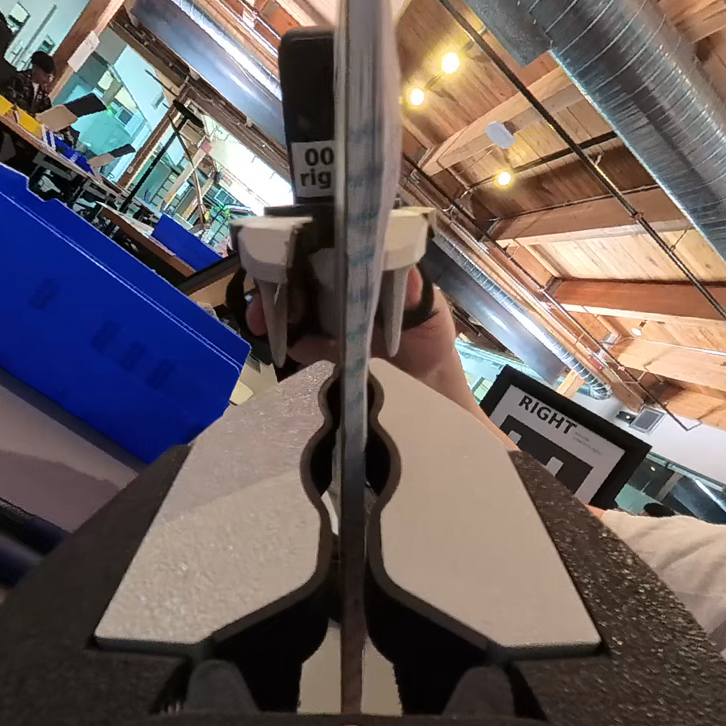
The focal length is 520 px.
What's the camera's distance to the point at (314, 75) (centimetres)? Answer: 26.6 cm.
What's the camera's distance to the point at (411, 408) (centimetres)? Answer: 10.7 cm.
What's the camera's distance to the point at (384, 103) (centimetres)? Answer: 8.6 cm.
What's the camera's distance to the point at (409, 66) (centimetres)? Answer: 501.8 cm.
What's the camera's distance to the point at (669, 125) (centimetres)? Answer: 256.0 cm.
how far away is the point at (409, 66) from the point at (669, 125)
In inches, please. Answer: 122.3 in.
